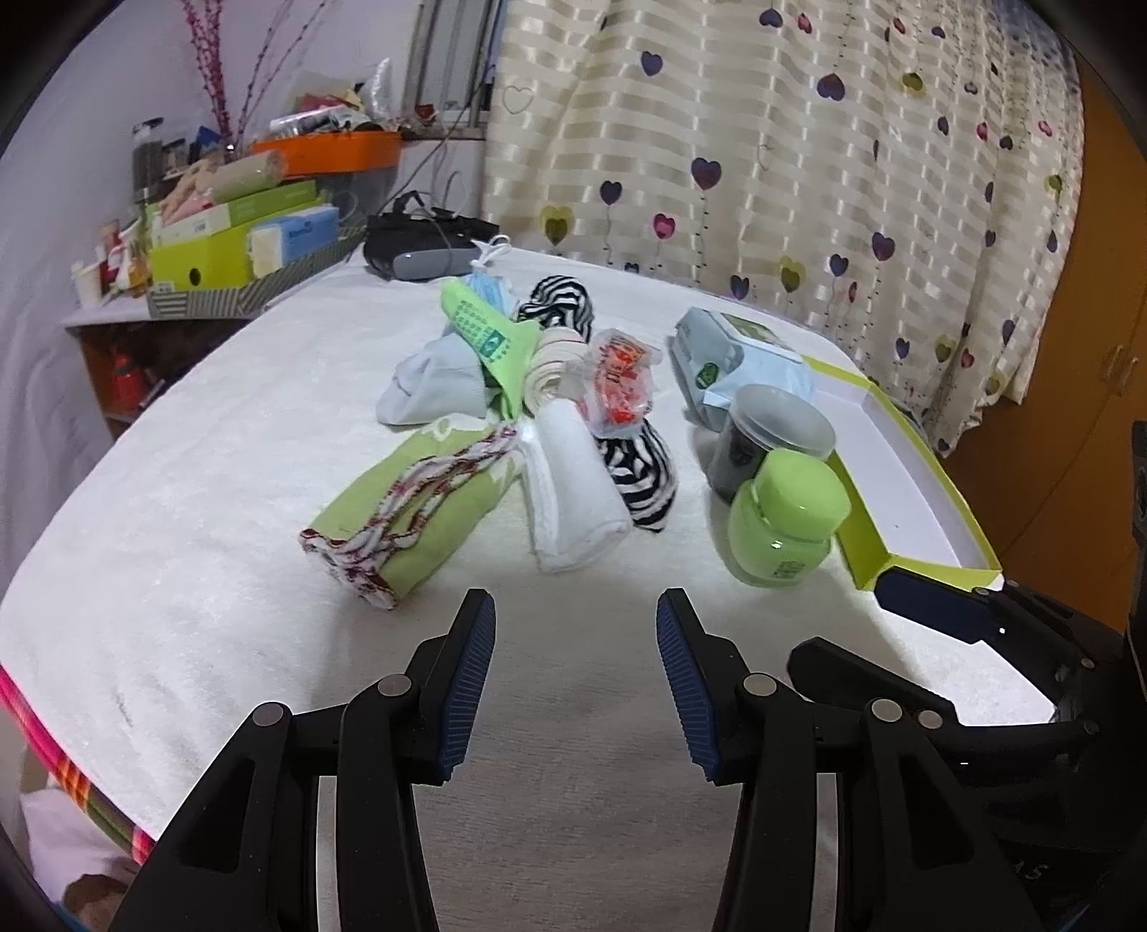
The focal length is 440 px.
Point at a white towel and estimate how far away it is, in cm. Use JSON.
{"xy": [579, 512], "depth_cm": 20.3}
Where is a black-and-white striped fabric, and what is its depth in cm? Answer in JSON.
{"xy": [639, 464], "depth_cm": 24.0}
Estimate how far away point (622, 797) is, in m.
0.13
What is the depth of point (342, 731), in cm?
6.1
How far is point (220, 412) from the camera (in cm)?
24.1
